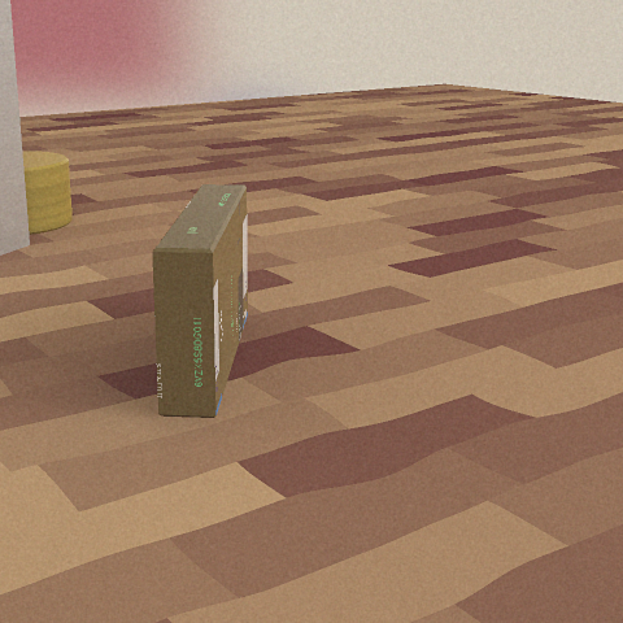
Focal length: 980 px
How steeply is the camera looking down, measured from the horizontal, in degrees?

18

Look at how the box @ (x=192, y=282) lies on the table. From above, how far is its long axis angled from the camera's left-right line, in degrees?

88

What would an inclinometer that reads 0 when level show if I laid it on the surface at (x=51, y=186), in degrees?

90

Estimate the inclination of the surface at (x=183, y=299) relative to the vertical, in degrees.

0

